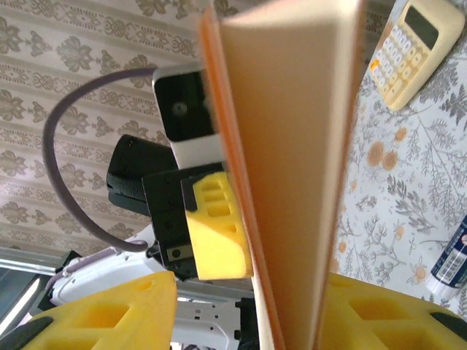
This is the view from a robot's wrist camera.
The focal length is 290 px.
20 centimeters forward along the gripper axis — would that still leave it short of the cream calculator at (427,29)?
Yep.

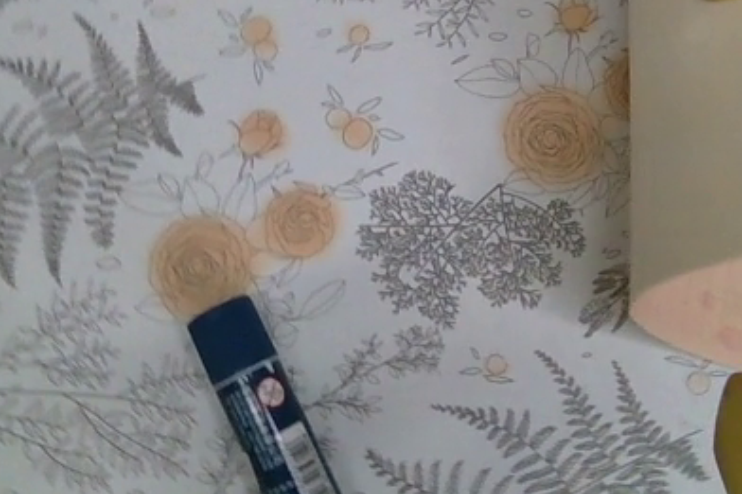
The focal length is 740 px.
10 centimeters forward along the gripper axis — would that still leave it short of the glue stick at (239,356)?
Yep.

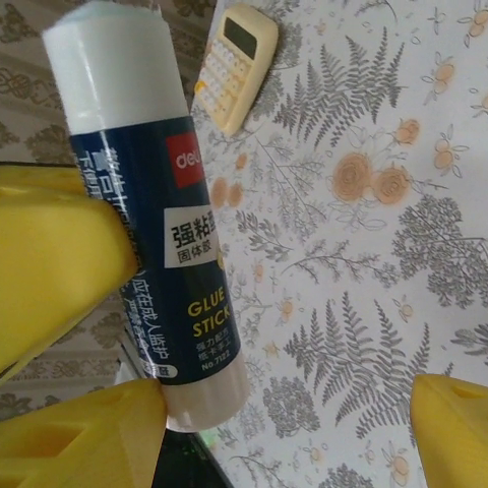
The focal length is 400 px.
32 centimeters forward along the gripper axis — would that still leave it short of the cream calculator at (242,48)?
Yep.

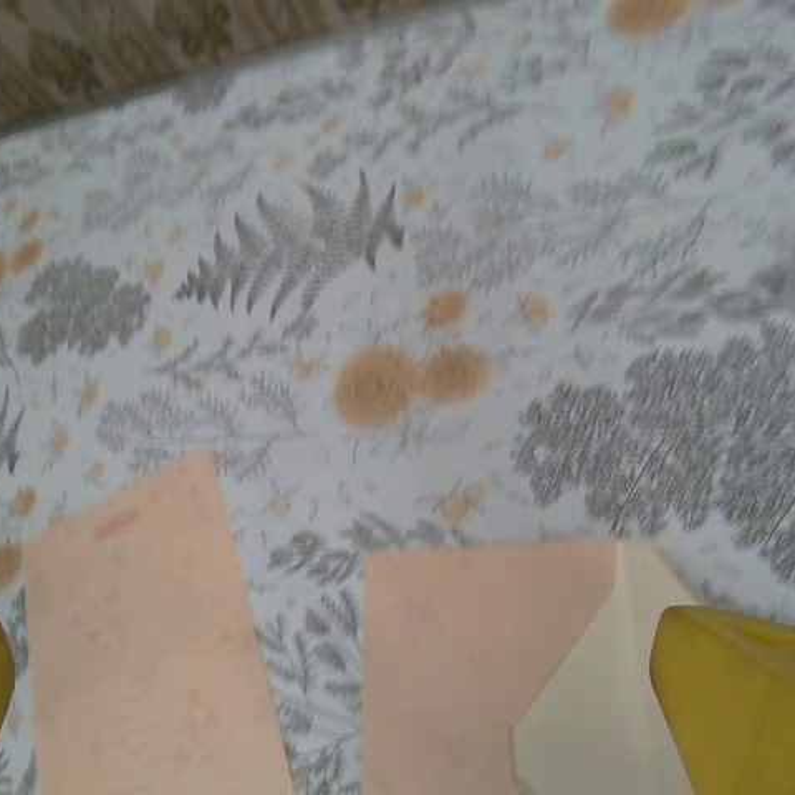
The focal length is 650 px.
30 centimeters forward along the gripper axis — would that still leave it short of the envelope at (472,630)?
Nope.

